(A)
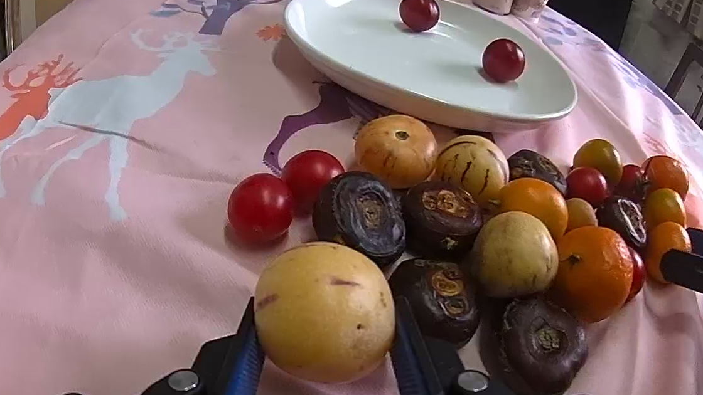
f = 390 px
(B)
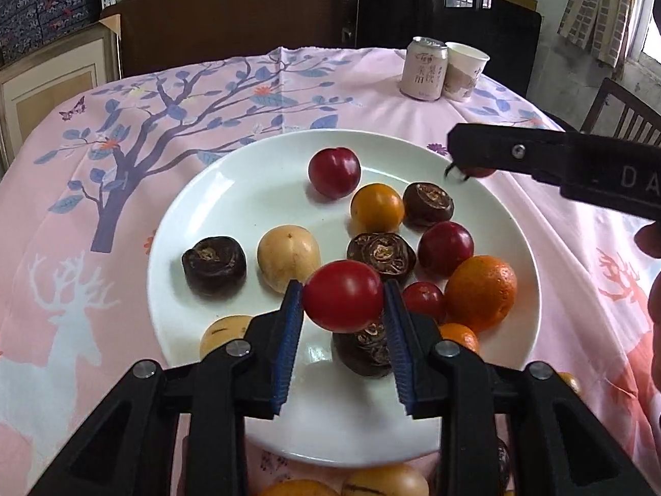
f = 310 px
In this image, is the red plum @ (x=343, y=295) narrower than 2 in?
Yes
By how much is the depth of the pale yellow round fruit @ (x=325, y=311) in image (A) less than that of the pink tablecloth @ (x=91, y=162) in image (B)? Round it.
7 in
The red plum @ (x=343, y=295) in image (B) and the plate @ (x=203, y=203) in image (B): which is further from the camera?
The plate
